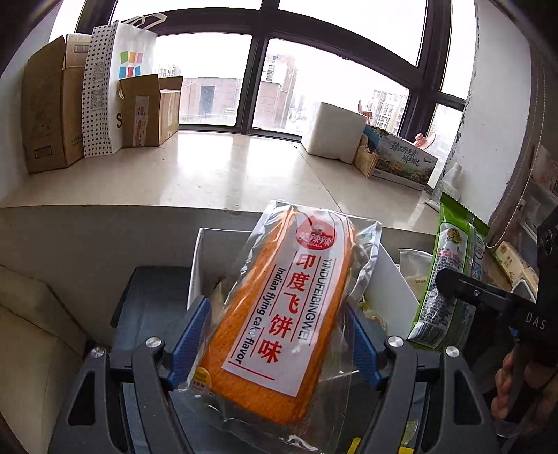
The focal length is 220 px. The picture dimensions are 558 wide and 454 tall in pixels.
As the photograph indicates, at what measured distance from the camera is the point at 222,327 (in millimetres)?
96

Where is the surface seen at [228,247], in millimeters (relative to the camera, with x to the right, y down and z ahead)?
(-66, 7, 303)

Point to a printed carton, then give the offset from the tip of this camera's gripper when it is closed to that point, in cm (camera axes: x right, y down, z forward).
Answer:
[405,161], offset (44.6, -31.1, 46.9)

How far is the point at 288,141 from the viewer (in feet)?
2.448

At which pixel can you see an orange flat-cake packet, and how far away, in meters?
(289, 297), 0.103 meters

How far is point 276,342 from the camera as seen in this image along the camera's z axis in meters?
0.090

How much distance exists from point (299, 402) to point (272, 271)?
6.8 centimetres

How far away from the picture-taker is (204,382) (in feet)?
0.256

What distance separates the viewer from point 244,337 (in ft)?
0.301

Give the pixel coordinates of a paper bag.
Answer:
(110, 90)

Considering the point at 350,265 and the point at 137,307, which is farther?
the point at 137,307

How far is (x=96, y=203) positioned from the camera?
10.22 inches

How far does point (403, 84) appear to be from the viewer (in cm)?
61.9

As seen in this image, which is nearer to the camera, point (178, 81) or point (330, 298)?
point (330, 298)

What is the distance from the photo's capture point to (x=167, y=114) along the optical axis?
0.501 metres

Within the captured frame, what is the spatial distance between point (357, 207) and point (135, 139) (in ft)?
1.994

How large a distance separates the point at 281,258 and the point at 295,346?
0.165 ft

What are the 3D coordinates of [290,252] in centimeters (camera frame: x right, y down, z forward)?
(0.9, 0.6, 12.3)

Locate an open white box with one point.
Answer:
[197,265]

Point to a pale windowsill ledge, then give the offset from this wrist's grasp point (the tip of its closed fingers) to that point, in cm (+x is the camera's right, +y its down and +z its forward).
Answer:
(209,175), offset (-12.8, -16.6, 26.3)

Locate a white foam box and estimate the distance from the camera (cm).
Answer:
[331,129], 58.9 cm

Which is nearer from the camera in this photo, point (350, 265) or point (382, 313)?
point (350, 265)

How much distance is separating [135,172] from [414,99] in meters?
1.090
